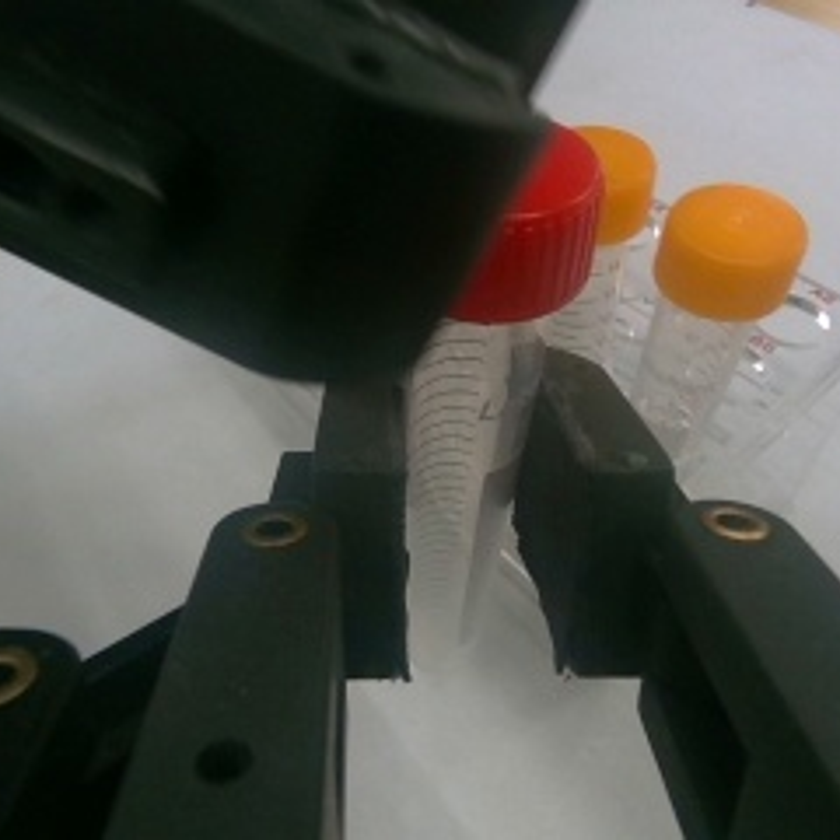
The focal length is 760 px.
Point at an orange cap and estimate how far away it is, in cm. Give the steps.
Location: (733, 243)
Endpoints: (661, 235), (797, 269)
Size in the image = √((797 − 661)² + (269 − 235)²) = 140 px
Physical size ≈ 2.0 cm
Depth = focal length × physical size / size in the image = 760 × 2.0 / 140 = 10.9 cm
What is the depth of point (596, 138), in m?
0.129
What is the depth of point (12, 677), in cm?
5.9
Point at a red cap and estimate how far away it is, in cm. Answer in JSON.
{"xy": [568, 173], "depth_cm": 6.4}
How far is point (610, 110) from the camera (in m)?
0.369
